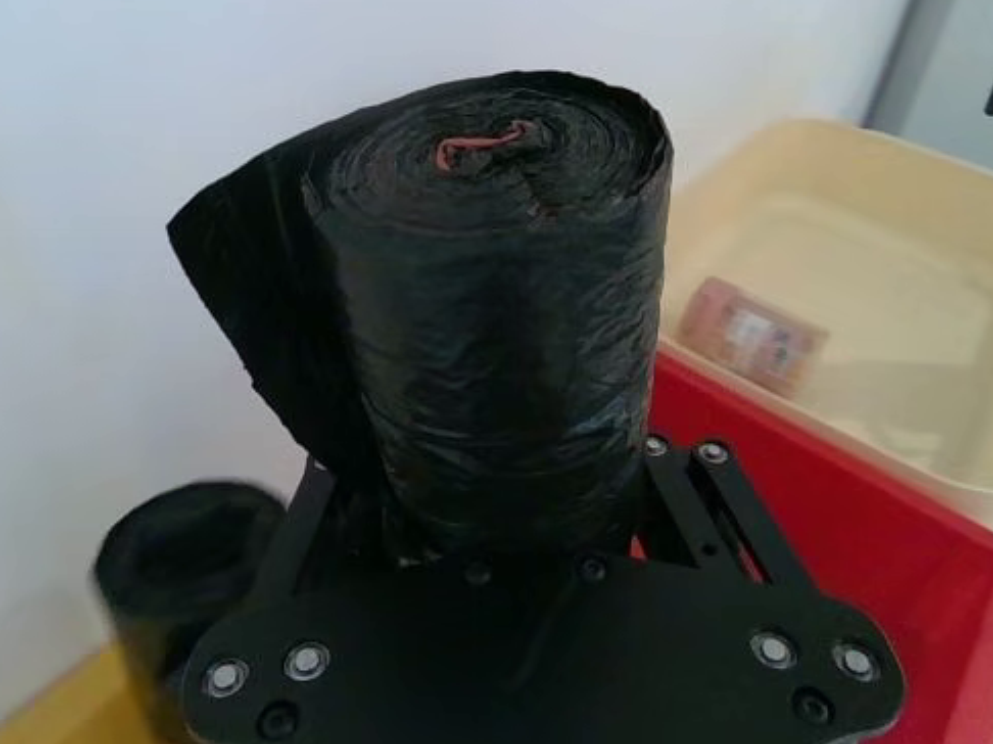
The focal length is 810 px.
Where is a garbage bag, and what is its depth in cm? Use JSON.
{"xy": [432, 272], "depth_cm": 9.0}
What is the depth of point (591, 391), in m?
0.105
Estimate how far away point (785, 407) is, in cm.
38.6
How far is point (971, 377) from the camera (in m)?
0.564
